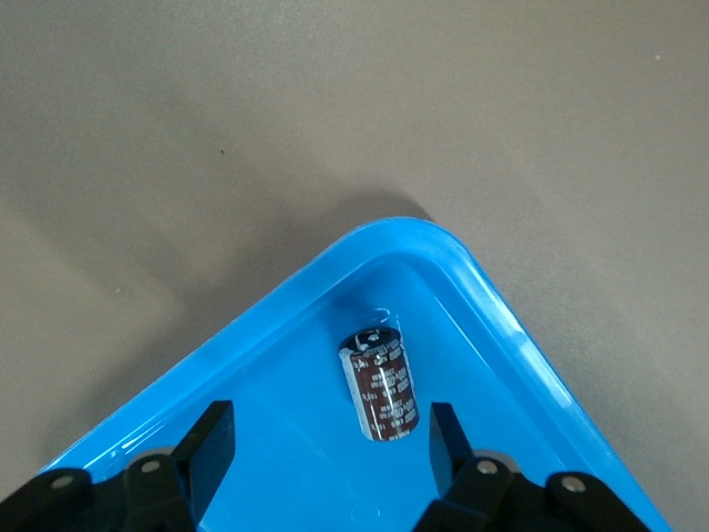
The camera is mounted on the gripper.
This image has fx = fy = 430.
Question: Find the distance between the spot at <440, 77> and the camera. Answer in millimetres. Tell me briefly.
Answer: In camera coordinates, the spot at <440, 77> has a depth of 188 millimeters.

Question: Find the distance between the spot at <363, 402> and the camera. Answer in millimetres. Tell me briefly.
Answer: In camera coordinates, the spot at <363, 402> has a depth of 196 millimeters.

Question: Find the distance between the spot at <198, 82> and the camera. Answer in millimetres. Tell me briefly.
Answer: In camera coordinates, the spot at <198, 82> has a depth of 192 millimeters.

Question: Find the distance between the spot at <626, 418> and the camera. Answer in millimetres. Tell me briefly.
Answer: In camera coordinates, the spot at <626, 418> has a depth of 226 millimeters.

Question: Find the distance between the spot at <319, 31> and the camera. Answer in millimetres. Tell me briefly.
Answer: In camera coordinates, the spot at <319, 31> has a depth of 185 millimeters.

